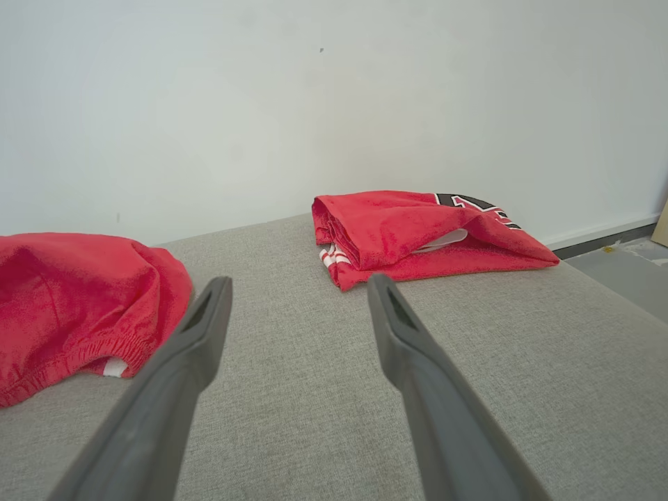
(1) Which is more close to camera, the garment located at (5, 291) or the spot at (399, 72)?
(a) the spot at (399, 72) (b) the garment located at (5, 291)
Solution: b
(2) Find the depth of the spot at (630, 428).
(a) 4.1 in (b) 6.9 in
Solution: b
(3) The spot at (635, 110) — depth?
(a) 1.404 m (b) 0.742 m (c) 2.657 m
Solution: b
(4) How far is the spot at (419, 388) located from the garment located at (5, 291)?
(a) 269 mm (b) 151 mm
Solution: a
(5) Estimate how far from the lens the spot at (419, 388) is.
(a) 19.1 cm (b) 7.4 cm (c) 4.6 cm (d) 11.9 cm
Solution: b
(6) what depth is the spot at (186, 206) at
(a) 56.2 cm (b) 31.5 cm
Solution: a
